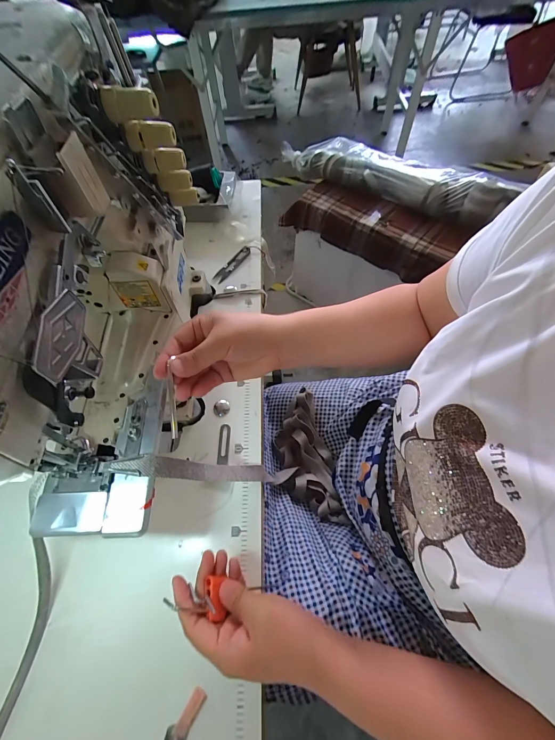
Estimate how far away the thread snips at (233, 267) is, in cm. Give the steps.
Endpoints: (214, 282), (250, 247)
Actual size ~ 9.7 cm
Size in pixels = sqrt((250 - 214)**2 + (282 - 247)**2) = 50 px
Focal length ~ 310 px
Distance from the camera = focal length * actual size / size in pixels = 310 * 9.7 / 50 = 60.1 cm
